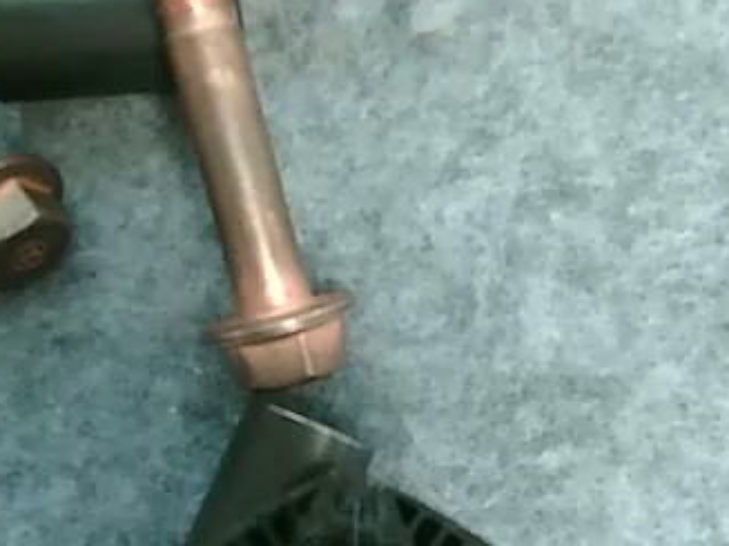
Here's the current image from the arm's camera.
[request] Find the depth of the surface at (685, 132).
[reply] Close to 14.0cm.
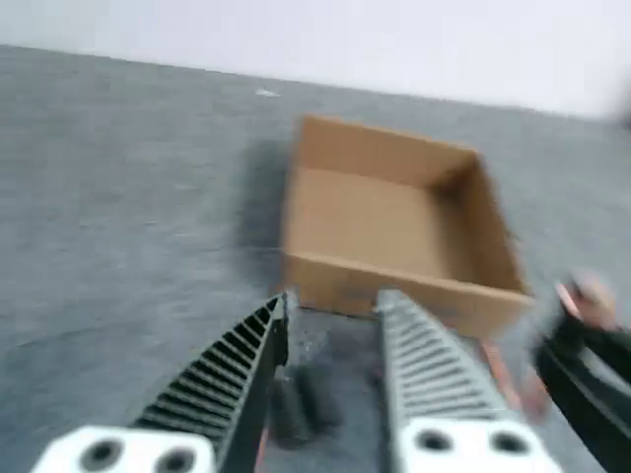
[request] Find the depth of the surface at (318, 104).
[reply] Close to 46.4cm.
